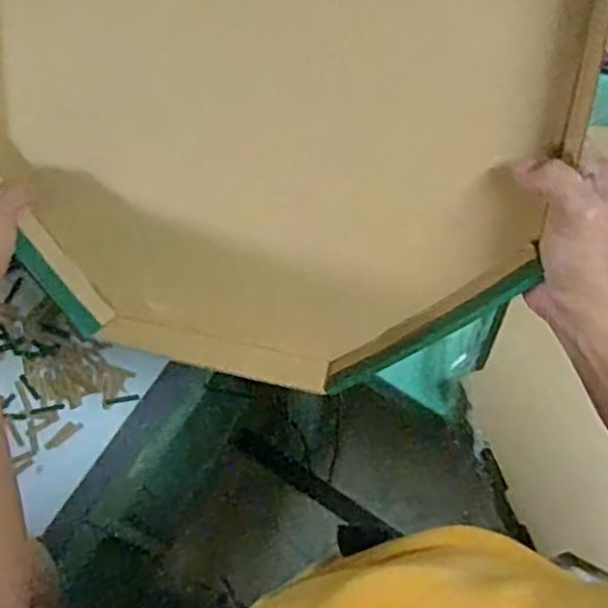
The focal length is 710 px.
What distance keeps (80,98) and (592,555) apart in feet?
1.767

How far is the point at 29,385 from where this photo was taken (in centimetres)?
66.5

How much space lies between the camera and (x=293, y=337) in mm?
532

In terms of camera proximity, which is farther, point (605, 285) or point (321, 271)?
point (321, 271)

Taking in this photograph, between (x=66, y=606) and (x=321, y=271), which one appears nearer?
(x=321, y=271)

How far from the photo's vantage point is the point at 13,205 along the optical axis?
0.502 meters

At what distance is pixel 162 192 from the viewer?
51.7 centimetres

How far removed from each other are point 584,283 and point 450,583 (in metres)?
0.187

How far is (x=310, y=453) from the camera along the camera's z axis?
2.314ft

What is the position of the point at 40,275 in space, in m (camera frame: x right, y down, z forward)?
(-0.194, -0.023, 0.510)

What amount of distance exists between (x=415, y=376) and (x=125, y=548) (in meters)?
0.314

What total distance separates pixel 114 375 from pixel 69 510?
0.399 ft

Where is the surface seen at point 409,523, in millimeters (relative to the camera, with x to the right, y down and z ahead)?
(97, 204, 703)

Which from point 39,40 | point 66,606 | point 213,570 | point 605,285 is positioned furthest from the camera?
point 213,570

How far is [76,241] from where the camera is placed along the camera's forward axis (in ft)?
1.738

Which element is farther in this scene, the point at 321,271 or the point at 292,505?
the point at 292,505

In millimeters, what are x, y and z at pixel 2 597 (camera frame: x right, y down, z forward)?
(-151, 144, 364)

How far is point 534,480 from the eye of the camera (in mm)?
626

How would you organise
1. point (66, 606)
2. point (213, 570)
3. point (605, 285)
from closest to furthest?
point (605, 285) → point (66, 606) → point (213, 570)

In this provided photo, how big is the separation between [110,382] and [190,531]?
155mm

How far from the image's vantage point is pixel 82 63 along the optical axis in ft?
1.569

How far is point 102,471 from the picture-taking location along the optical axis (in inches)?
25.46

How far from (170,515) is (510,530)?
0.300 metres
